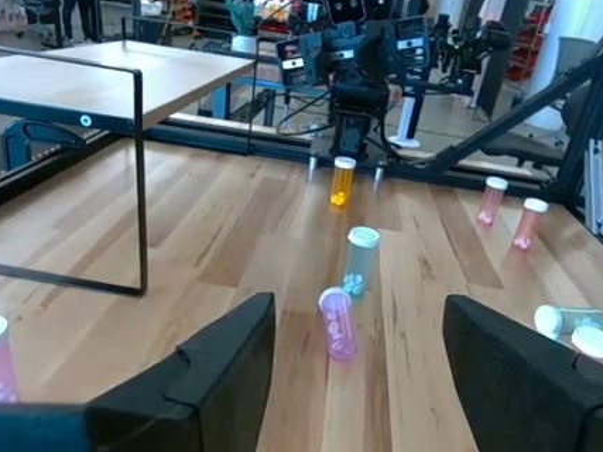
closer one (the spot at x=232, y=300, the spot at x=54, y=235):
The spot at x=232, y=300
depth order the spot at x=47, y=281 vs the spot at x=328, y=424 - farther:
The spot at x=47, y=281
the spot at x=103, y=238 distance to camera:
47 centimeters
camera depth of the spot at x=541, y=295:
46 centimeters
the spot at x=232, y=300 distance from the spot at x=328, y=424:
15 centimeters
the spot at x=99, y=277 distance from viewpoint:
41 centimeters
